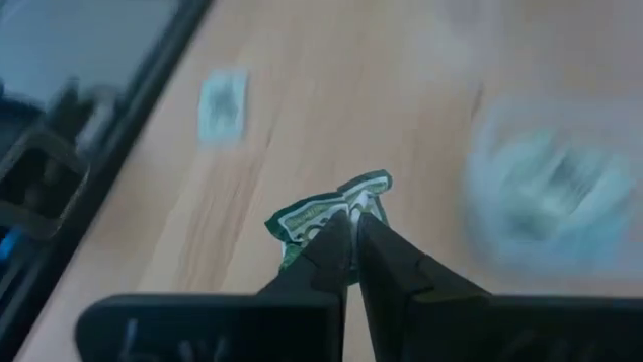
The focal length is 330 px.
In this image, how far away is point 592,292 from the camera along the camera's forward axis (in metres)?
0.170

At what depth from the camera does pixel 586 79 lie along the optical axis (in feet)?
0.770

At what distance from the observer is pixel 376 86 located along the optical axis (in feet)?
0.778

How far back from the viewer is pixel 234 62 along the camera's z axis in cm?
25.3

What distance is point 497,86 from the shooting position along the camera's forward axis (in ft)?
0.768

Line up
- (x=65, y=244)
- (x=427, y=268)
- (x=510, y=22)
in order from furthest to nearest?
(x=510, y=22)
(x=65, y=244)
(x=427, y=268)

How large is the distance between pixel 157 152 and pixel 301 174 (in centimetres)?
9.9

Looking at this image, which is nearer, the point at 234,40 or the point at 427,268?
the point at 427,268

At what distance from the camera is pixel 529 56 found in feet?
0.808

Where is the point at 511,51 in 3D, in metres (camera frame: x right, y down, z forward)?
(0.146, -0.099, 0.249)

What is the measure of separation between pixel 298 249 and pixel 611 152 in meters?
0.225

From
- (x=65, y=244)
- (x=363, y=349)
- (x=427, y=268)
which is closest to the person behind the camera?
(x=427, y=268)

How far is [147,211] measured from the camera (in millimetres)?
199

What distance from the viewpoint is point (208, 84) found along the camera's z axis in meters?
0.241

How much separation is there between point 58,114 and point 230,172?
0.102 meters

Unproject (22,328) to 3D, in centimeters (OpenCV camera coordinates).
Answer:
(-15.8, 7.8, 17.1)

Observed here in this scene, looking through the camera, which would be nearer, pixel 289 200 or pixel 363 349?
pixel 363 349

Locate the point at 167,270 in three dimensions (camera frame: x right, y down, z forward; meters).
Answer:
(-0.087, 0.050, 0.183)

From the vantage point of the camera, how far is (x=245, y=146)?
8.58 inches

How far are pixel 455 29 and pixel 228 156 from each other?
204 millimetres

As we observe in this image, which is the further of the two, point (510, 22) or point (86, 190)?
point (510, 22)

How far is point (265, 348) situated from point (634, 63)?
33.1cm

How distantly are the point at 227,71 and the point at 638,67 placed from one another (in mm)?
303
